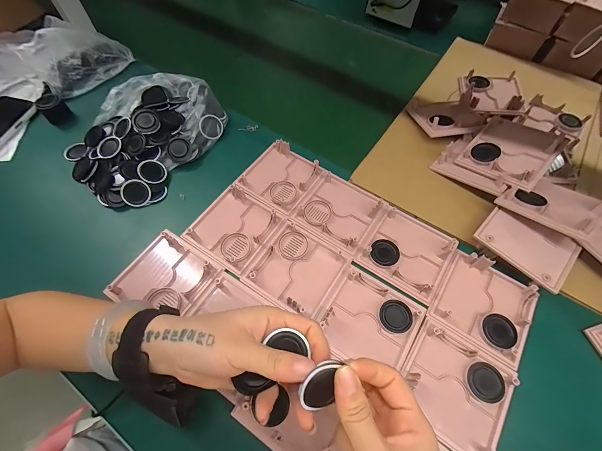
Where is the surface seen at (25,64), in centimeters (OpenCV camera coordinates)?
(-51.9, -30.4, 53.8)

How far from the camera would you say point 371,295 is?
356 mm

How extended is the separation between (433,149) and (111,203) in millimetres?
515

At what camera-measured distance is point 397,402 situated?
0.648 ft

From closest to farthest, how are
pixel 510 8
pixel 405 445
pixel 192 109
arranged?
pixel 405 445 < pixel 192 109 < pixel 510 8

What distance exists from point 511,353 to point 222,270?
1.163 feet

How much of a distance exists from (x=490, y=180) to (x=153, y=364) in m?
0.471

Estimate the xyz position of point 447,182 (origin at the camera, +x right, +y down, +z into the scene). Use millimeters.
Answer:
(229, -68, 447)

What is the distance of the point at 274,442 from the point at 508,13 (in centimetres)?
85.3

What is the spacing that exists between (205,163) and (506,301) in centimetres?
47.9

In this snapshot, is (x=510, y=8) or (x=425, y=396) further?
(x=510, y=8)

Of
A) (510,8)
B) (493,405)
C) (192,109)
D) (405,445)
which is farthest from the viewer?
(510,8)

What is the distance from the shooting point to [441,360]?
32.3cm

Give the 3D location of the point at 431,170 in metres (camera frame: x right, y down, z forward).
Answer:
(0.211, -0.088, 0.460)

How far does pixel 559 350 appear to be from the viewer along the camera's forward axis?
345mm

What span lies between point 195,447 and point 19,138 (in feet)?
1.848

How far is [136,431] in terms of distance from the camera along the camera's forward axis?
303mm

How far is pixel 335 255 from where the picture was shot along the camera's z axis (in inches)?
15.15

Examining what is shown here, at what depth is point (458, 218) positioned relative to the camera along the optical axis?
413 mm

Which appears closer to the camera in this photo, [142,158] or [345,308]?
[345,308]

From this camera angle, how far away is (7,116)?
0.510 metres

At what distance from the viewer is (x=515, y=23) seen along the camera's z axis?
1.945 ft

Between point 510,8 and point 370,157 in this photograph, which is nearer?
point 370,157
